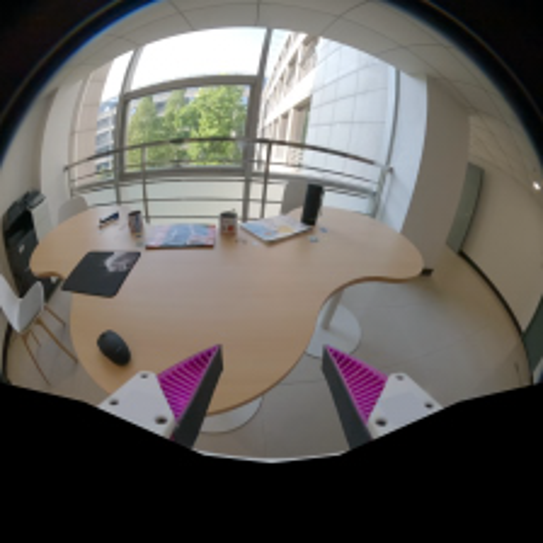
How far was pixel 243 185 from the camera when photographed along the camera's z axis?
2039 mm

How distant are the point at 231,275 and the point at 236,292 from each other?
7.8 centimetres

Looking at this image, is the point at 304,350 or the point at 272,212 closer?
the point at 304,350

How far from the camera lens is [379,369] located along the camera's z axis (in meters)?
1.175

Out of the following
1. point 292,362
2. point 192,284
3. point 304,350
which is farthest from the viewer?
point 192,284

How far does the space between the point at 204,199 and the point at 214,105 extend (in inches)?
40.17

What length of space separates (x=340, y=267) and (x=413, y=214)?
1.717 m

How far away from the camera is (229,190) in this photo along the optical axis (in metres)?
2.058

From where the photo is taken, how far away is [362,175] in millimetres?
2087

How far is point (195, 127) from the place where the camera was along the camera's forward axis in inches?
64.35

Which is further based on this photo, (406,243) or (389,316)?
(389,316)

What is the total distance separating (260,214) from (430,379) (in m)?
2.206

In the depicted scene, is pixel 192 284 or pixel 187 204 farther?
pixel 187 204

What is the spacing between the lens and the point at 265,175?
1949 mm

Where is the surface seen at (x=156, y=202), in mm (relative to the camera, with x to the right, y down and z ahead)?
(-1261, -747, 1984)

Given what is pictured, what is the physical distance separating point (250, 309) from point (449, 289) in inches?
114.82

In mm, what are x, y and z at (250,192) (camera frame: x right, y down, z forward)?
(-216, -804, 2079)

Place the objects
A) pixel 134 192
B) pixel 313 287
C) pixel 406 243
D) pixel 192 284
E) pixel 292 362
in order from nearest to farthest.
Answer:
pixel 292 362 < pixel 192 284 < pixel 313 287 < pixel 406 243 < pixel 134 192

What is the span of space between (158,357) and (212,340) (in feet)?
0.416

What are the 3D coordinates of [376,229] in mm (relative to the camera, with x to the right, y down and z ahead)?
(641, -255, 1167)

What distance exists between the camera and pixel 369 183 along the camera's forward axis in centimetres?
214.8

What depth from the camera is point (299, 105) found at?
1699mm

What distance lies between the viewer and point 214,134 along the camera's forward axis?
67.60 inches
